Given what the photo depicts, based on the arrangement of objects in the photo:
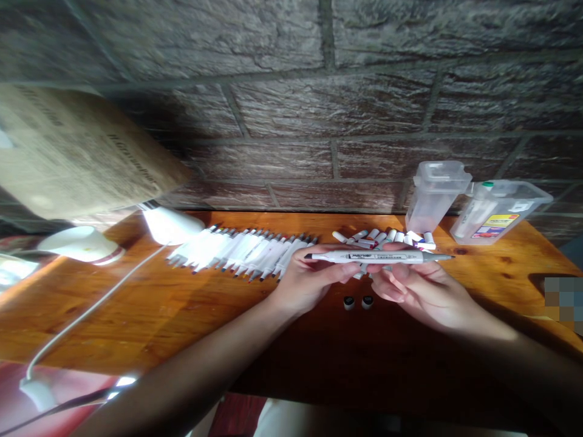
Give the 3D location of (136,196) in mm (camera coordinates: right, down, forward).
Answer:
(-209, -40, 323)

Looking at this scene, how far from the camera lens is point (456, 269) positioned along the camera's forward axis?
0.900 ft

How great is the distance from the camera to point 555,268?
0.757ft

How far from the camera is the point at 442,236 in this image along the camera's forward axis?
332 mm

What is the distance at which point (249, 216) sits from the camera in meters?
0.52

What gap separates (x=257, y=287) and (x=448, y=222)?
437 mm

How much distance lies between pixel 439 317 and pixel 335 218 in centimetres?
32.5

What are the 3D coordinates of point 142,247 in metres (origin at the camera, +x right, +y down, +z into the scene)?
(-0.306, 0.083, 0.489)

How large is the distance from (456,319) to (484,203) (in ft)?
0.81

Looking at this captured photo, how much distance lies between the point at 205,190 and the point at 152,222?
14.8 cm

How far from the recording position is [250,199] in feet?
1.72

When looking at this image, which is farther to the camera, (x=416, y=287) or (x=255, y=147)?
(x=255, y=147)

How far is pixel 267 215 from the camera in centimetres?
50.7

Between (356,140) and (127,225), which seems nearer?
(356,140)

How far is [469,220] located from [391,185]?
16.9cm

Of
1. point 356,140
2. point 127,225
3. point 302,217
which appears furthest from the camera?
point 127,225

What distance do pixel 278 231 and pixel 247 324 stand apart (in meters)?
0.25

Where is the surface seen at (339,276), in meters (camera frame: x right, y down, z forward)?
(0.042, 0.069, 0.167)

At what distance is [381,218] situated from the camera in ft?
1.36

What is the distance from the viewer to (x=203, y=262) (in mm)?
399

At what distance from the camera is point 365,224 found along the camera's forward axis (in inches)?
16.20

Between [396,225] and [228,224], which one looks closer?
[396,225]

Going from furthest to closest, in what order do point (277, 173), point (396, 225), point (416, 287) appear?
point (277, 173), point (396, 225), point (416, 287)
